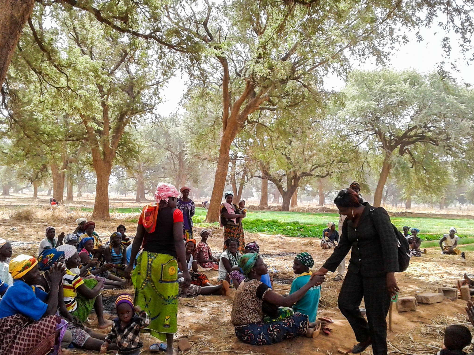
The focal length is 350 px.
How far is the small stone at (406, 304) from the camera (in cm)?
534.0
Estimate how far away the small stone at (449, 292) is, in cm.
603.9
